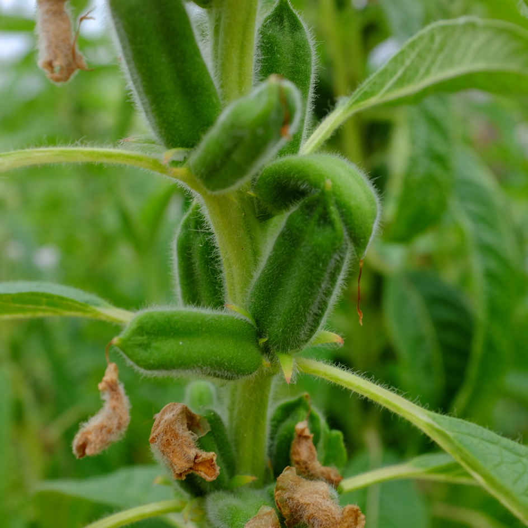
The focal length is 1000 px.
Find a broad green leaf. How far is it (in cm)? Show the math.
Pixel: (487, 278)
Edges: (474, 153), (487, 415)
Size in pixels = √((487 − 474)² + (415 − 153)²) = 262 px
Actual size ≈ 7.1 cm
Distance from the camera = focal length × actual size ÷ size in pixels = 1000 × 7.1 ÷ 262 = 27.1 cm
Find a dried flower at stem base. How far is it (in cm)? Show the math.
Pixel: (104, 418)
Edges: (89, 456), (117, 366)
Size in pixels = √((117 − 89)² + (456 − 366)²) = 94 px
Actual size ≈ 1.4 cm
Distance from the camera = focal length × actual size ÷ size in pixels = 1000 × 1.4 ÷ 94 = 14.9 cm
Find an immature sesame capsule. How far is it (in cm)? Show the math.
Pixel: (300, 274)
Edges: (273, 350), (330, 186)
Size in pixels = √((330 − 273)² + (350 − 186)²) = 174 px
Actual size ≈ 2.5 cm
Distance from the camera = focal length × actual size ÷ size in pixels = 1000 × 2.5 ÷ 174 = 14.4 cm
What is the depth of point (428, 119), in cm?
26.5
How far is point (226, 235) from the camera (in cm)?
15.6
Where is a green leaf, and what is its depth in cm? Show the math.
Pixel: (420, 170)
Edges: (405, 241), (435, 97)
Size in pixels = √((435 − 405)² + (241 − 97)²) = 147 px
Actual size ≈ 3.9 cm
Distance from the camera = focal length × actual size ÷ size in pixels = 1000 × 3.9 ÷ 147 = 26.5 cm
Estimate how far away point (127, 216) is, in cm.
27.9
